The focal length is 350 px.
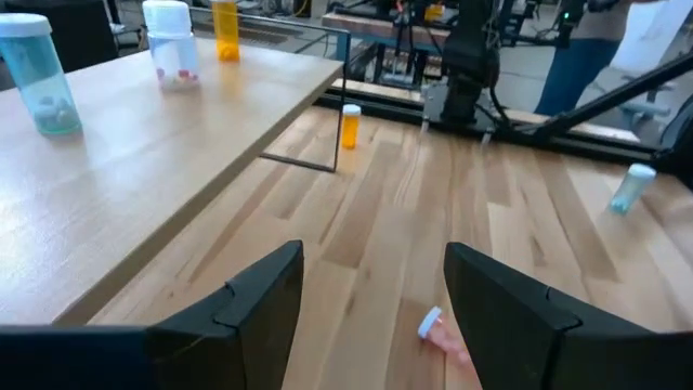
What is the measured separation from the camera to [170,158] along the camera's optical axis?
0.677 feet

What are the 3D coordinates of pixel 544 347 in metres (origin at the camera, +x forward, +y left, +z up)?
(0.063, -0.035, -0.027)

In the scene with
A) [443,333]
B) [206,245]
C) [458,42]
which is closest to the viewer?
[443,333]

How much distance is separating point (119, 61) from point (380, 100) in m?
0.455

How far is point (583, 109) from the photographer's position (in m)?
0.562

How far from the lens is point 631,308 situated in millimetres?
335

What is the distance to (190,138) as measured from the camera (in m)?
0.228

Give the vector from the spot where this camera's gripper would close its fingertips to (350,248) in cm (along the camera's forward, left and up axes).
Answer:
(25.7, 0.9, -3.4)

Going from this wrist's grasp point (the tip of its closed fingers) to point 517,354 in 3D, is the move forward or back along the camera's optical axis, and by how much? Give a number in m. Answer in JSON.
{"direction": "back", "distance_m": 0.039}

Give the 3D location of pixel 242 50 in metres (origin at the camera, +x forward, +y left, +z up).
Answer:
(0.406, 0.124, 0.171)

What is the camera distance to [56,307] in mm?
123

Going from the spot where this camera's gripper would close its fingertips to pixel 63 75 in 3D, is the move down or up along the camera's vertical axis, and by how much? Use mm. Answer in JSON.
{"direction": "up", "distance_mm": 94}

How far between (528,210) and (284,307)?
0.447m

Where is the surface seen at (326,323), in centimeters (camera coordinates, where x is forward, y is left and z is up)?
(29.2, 1.9, -10.5)

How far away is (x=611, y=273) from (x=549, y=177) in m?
0.199

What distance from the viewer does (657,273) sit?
1.243ft

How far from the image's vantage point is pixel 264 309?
0.068 metres

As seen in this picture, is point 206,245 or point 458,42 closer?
point 206,245

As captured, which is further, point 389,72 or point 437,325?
point 389,72

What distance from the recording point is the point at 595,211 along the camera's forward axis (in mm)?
466

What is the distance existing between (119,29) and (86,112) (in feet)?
13.464

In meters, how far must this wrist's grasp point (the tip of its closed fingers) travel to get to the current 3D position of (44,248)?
0.140

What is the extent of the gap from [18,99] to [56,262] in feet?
0.621

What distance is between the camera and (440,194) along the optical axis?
1.526ft

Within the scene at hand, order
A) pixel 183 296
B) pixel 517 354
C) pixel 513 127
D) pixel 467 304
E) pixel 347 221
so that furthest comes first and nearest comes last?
pixel 513 127 > pixel 347 221 > pixel 183 296 > pixel 467 304 > pixel 517 354

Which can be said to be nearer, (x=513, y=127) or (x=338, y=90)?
(x=513, y=127)

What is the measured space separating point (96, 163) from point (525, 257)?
0.391 meters
